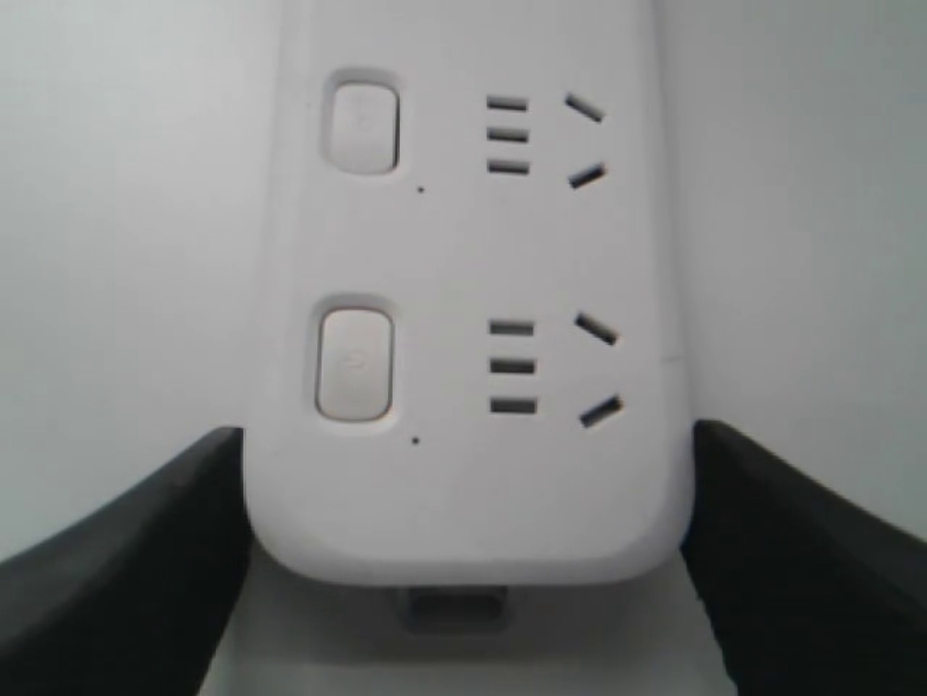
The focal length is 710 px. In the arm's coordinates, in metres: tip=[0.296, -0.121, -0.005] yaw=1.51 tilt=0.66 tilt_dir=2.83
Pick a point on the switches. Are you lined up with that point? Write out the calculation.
Switches: pixel (357, 363)
Going straight down, the gripper lands at: (470, 506)
Offset right in the image ≈ -0.020 m
Offset up in the image ≈ 0.021 m
Image right, in the arm's axes = (cos(yaw), sin(yaw)) = (cos(1.51), sin(1.51)) = (0.061, 0.998)
Image up, in the arm's axes = (-sin(yaw), cos(yaw)) = (-0.998, 0.061)
Move = offset right * image right + offset up * image up = -0.020 * (0.061, 0.998) + 0.021 * (-0.998, 0.061) = (-0.022, -0.019) m
New position = tip + move = (0.296, -0.121) + (-0.022, -0.019) = (0.274, -0.140) m
Distance to move = sqrt((-0.022)^2 + (-0.019)^2) = 0.029 m
Lined up (within 0.02 m)? 0.029 >= 0.02, so no
